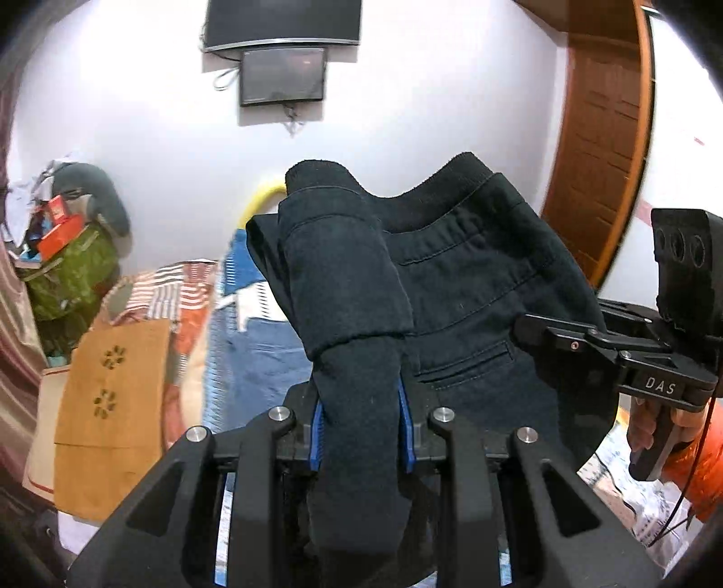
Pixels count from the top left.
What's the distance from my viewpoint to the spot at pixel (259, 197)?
Around 1.29 m.

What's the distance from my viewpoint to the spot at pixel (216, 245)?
Around 1.36 m.

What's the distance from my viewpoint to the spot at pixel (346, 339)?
Around 0.09 m.

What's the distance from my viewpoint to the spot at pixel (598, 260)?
Around 1.51 m.

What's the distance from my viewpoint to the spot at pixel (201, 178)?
Around 1.13 m.

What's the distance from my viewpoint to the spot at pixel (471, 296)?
Around 0.15 m.

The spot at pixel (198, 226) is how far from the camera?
Looks like 1.26 m.

